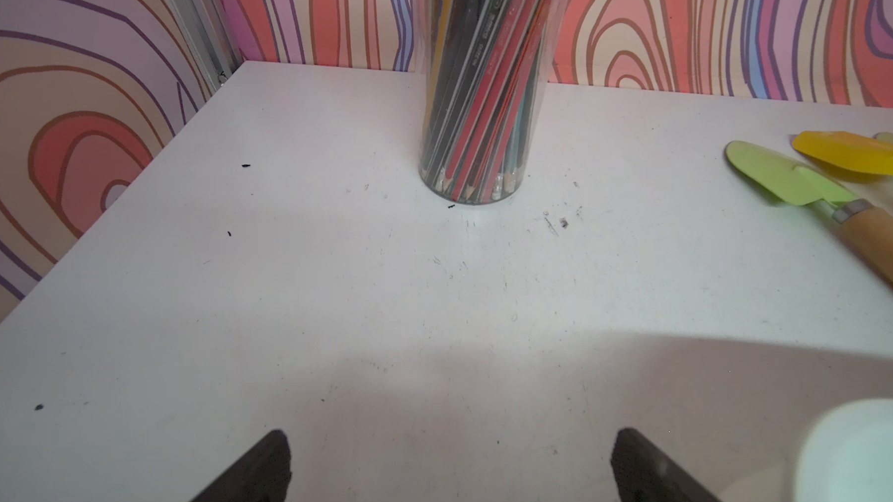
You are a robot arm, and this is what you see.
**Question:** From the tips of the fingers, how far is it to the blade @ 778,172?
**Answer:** Around 32.9 centimeters to the blade @ 778,172.

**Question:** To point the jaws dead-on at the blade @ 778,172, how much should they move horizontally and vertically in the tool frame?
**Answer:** Shift 25.9 centimeters right and 2.9 centimeters up.

